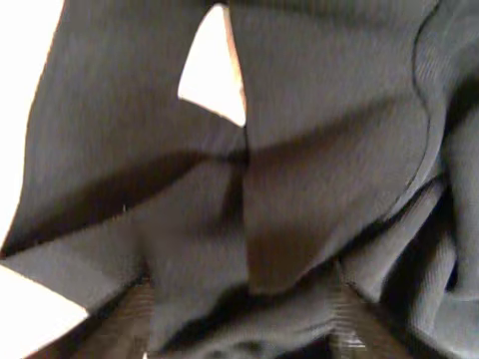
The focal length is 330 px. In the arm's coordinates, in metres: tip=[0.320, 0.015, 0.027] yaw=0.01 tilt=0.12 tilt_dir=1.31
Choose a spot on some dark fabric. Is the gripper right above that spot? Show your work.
Dark fabric: pixel (386, 174)
Going straight down, the gripper lands at: (241, 261)
Offset right in the picture ~ 0.047 m
Offset up in the picture ~ 0.032 m
Picture right, in the arm's axes = (cos(yaw), sin(yaw)) = (cos(0.01), sin(0.01)) = (1.000, 0.010)
Picture up, in the arm's axes = (-sin(yaw), cos(yaw)) = (-0.010, 1.000)
Move = offset right * picture right + offset up * picture up = 0.047 * (1.000, 0.010) + 0.032 * (-0.010, 1.000) = (0.047, 0.032) m
New position = tip + move = (0.320, 0.015) + (0.047, 0.032) = (0.367, 0.047) m
Distance to move = sqrt(0.047**2 + 0.032**2) = 0.057 m
Lined up (within 0.02 m)? 0.057 >= 0.02, so no
